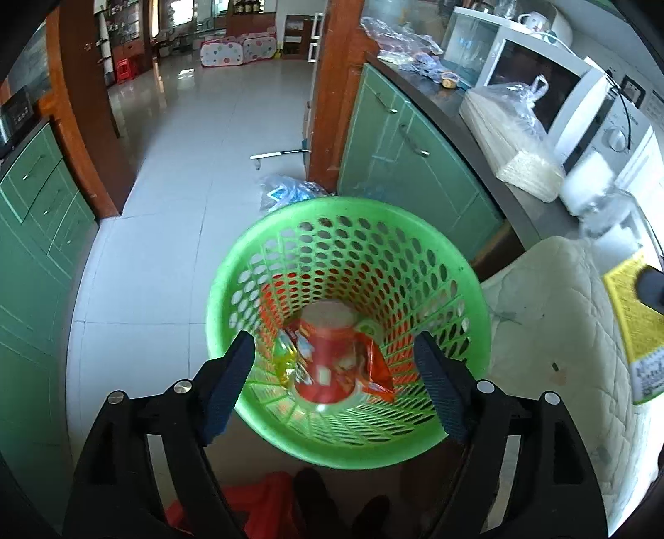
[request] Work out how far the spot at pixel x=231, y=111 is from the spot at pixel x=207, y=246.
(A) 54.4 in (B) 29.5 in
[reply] A
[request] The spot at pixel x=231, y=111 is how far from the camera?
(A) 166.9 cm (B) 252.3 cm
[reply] A
